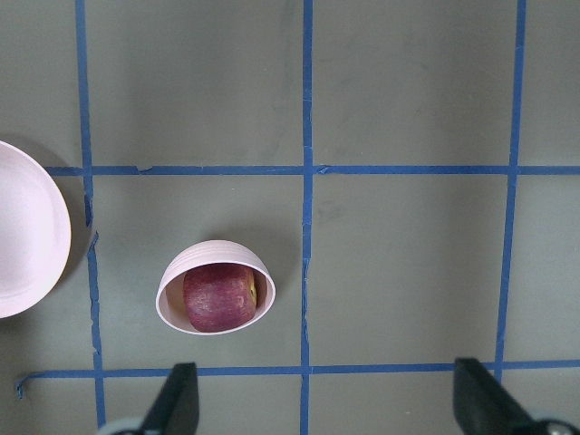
<question>Gripper-to-bowl seen at (34, 221) alignment offset, please. Give it in inches.</question>
<answer>Left by 11.9 inches, up by 0.9 inches.</answer>
<question>lateral offset of the apple seen at (220, 289) from the gripper fingers? Give it in inches.</question>
<answer>Left by 3.3 inches.</answer>
<question>How far should the end effector advance along its axis to be level with the apple seen at (220, 289)? Give it in inches.</question>
<answer>~10.0 inches.</answer>
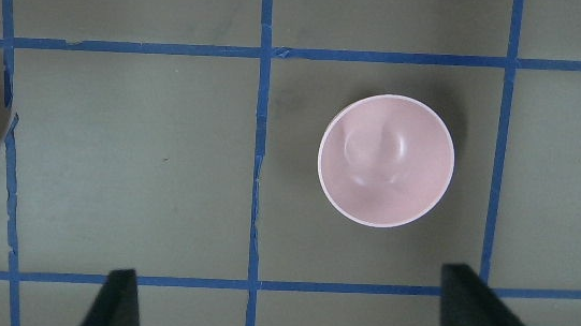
<question>lateral offset of the bowl seen at (387, 150) from the gripper fingers? Give it in inches.</question>
<answer>Right by 4.8 inches.</answer>
<question>How far should the end effector advance along its axis to be level with the bowl seen at (387, 150)? Give it in inches.</question>
<answer>~13.2 inches.</answer>
